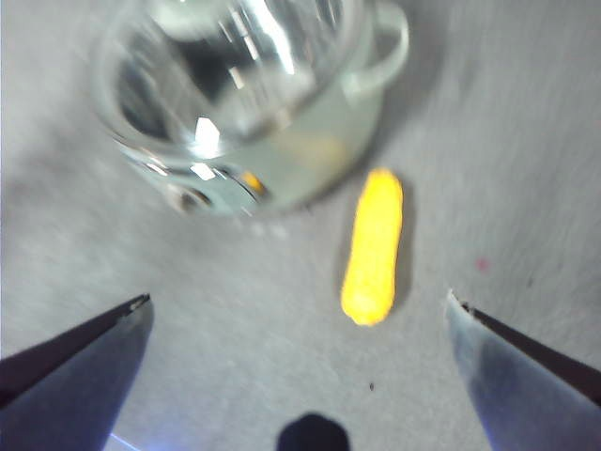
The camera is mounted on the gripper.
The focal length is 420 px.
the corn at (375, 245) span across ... 4.1 cm.
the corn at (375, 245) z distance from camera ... 35.5 cm.
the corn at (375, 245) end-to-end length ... 14.3 cm.
